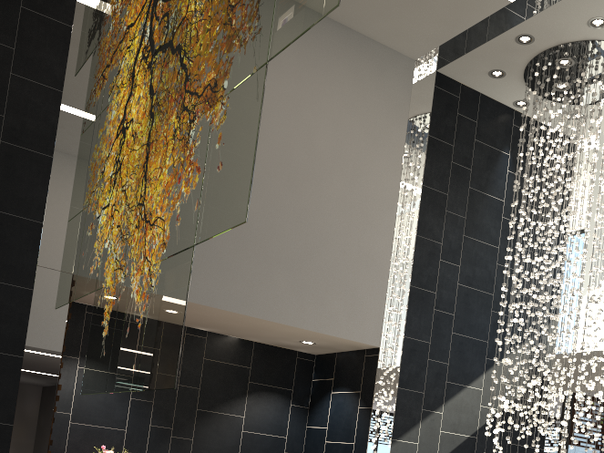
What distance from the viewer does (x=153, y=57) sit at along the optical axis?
4.25 meters

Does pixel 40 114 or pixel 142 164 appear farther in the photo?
pixel 40 114

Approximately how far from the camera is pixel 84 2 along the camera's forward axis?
7.33m

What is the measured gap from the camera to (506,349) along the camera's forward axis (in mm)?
8468

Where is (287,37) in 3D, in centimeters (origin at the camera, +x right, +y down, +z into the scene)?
(-5, -60, 285)

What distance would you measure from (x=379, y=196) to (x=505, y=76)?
199 centimetres

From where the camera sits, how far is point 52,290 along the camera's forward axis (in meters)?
6.64

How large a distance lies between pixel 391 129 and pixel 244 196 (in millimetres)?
6147

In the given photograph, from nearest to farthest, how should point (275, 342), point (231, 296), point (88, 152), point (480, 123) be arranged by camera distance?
point (88, 152)
point (231, 296)
point (275, 342)
point (480, 123)

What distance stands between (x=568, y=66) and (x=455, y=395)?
139 inches

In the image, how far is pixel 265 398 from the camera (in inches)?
348

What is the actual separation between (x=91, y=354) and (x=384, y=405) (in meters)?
4.62

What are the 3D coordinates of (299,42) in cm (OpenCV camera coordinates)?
(-2, -173, 840)

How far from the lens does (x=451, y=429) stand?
27.9ft

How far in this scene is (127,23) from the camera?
4.87 meters

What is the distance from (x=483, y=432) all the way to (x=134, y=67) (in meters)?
6.01

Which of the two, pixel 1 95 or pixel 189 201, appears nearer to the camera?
pixel 189 201

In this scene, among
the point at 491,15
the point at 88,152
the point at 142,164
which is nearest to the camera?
the point at 142,164

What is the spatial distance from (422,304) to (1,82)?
454 cm

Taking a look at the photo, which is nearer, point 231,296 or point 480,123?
point 231,296

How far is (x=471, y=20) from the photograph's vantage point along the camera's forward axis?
27.3 ft

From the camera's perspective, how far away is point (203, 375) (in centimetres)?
852

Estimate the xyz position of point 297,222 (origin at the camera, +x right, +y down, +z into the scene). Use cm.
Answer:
(-4, -2, 799)
